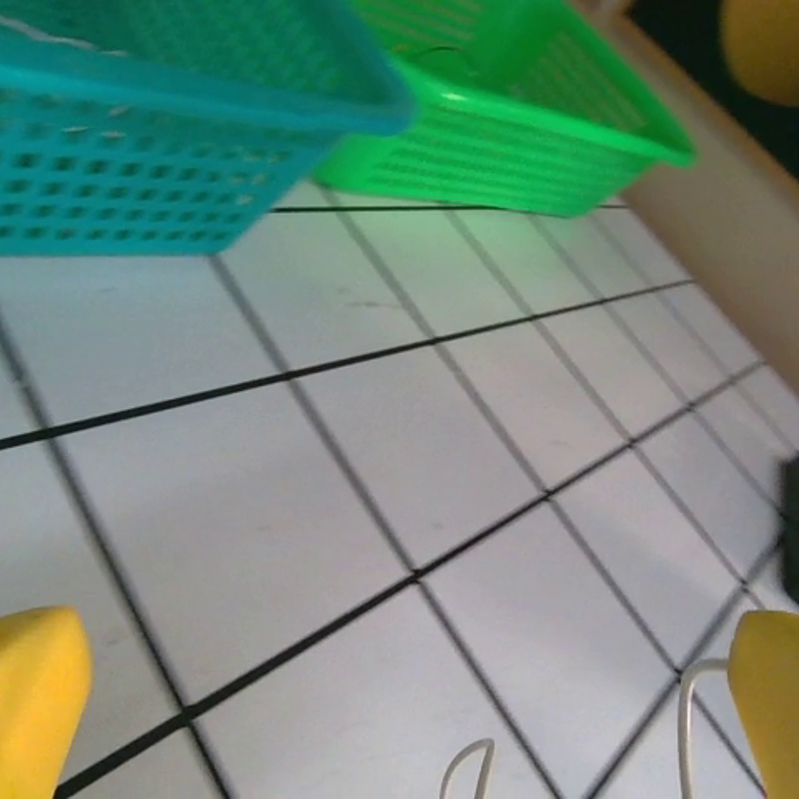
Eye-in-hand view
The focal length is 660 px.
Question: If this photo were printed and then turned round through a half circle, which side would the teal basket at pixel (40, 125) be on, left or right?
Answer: right

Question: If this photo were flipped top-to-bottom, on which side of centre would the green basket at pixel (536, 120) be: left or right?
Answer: right

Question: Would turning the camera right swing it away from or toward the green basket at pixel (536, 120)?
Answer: toward

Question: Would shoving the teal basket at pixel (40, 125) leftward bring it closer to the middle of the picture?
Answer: no

